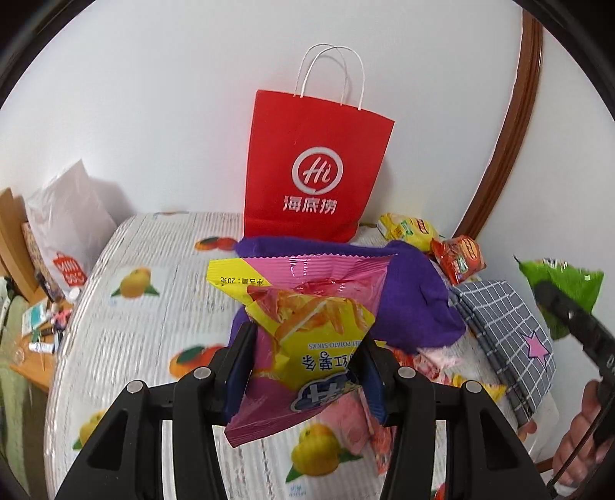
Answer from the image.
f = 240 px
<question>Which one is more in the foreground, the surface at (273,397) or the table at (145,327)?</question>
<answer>surface at (273,397)</answer>
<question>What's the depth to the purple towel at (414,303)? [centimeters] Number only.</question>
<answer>38.8</answer>
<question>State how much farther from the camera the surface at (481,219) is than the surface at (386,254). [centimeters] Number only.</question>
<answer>16.3</answer>
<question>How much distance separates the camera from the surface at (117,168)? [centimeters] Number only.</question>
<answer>35.9</answer>
